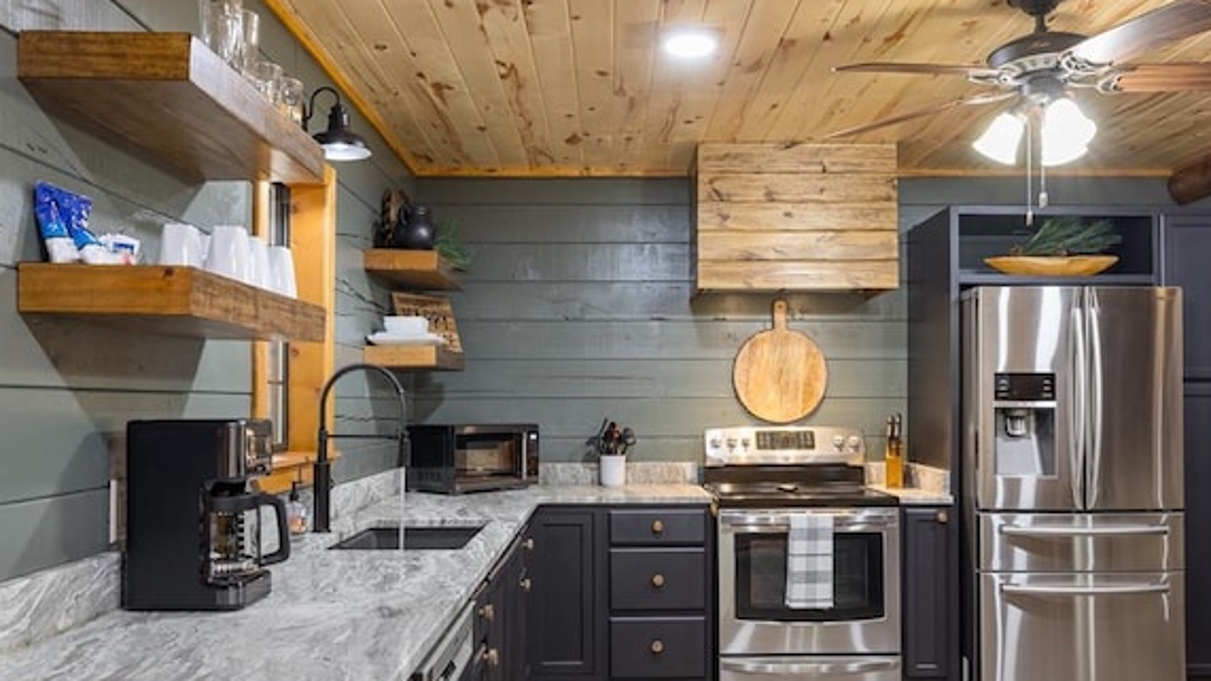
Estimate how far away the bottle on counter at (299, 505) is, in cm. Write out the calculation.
Opposite edges: (293, 481), (301, 535)
Real size ≈ 15.2 cm
Size in pixels = sqrt((301 - 293)^2 + (535 - 481)^2) = 55 px
Focal length ≈ 890 px
Distance from the camera = focal length * real size / size in pixels = 890 * 15.2 / 55 = 246.0 cm
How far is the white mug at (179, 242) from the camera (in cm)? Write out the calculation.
Opposite edges: (159, 248), (206, 248)
Real size ≈ 8.6 cm
Size in pixels = 206 - 159 = 47 px
Distance from the camera = focal length * real size / size in pixels = 890 * 8.6 / 47 = 162.9 cm
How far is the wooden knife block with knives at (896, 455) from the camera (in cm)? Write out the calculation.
Opposite edges: (894, 414), (894, 489)
Real size ≈ 35.0 cm
Size in pixels = 489 - 414 = 75 px
Distance from the camera = focal length * real size / size in pixels = 890 * 35.0 / 75 = 415.3 cm
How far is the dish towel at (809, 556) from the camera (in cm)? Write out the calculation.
Opposite edges: (809, 513), (809, 609)
Real size ≈ 38.7 cm
Size in pixels = 609 - 513 = 96 px
Distance from the camera = focal length * real size / size in pixels = 890 * 38.7 / 96 = 358.8 cm
